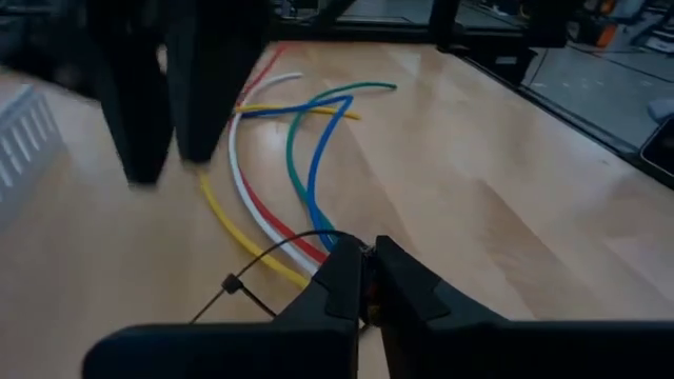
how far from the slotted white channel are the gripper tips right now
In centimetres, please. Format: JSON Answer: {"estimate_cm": 25}
